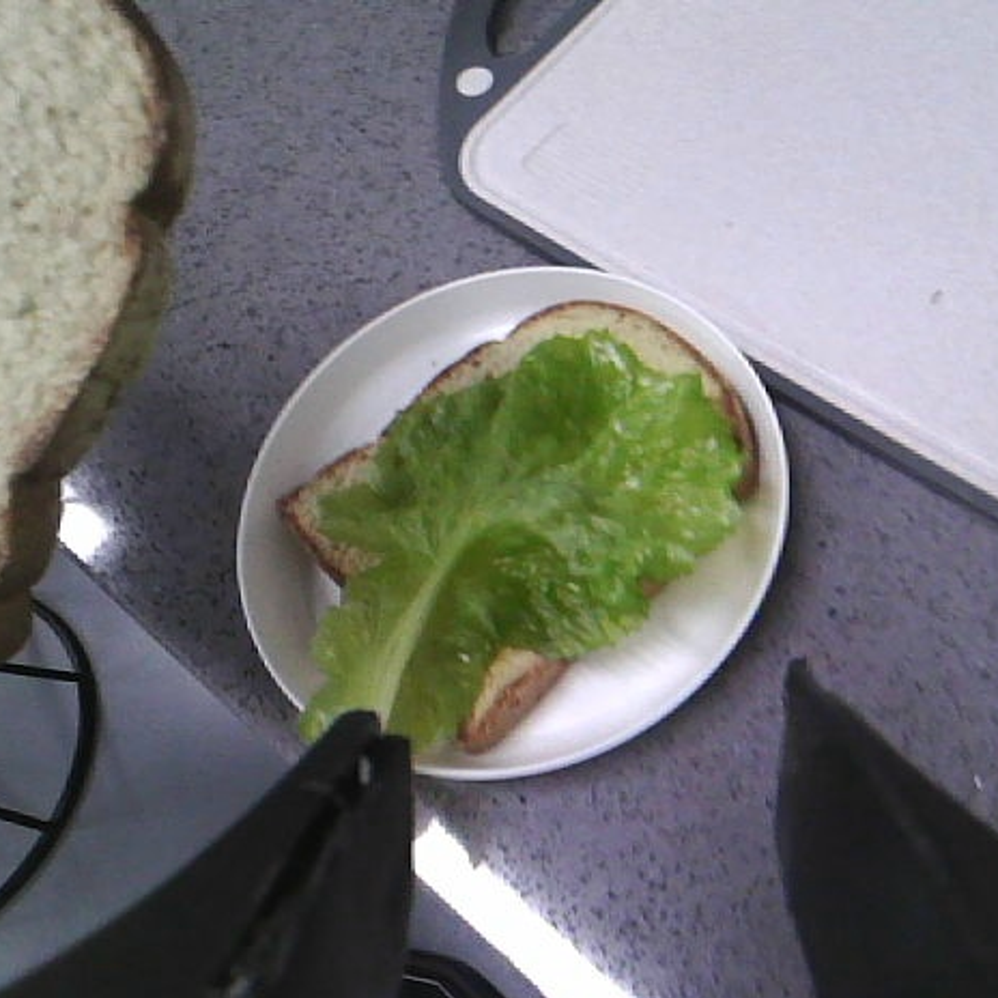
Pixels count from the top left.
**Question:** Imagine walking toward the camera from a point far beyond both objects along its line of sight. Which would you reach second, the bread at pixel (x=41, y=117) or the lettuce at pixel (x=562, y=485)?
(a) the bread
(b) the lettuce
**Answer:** (a)

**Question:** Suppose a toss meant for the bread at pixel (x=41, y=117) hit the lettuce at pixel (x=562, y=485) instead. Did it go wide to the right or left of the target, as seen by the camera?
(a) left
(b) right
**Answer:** (b)

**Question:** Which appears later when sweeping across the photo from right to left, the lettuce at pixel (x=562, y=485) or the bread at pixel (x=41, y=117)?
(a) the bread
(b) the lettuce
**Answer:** (a)

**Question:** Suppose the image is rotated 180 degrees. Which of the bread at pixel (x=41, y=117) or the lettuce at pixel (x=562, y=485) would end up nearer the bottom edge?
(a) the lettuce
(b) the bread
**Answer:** (b)

